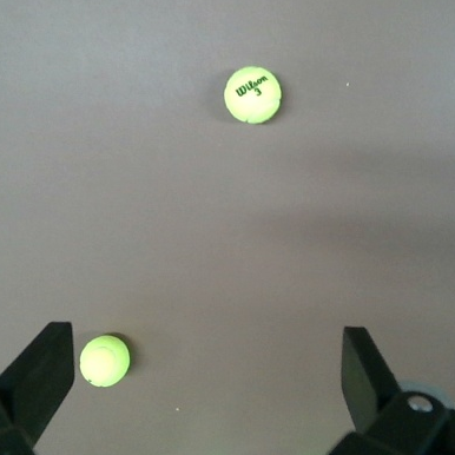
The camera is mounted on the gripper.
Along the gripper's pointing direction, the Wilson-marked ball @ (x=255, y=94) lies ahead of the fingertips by 381 mm.
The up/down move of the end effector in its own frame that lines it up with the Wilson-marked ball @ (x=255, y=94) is 128 mm up.
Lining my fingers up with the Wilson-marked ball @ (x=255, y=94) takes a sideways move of 31 mm right.
